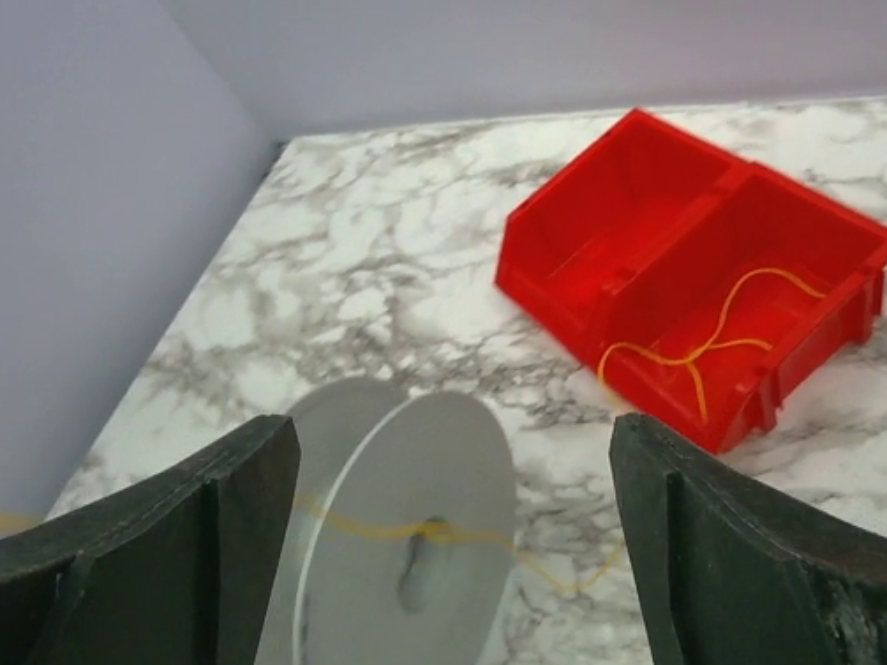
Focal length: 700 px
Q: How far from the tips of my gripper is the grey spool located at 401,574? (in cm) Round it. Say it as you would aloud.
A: twenty-five centimetres
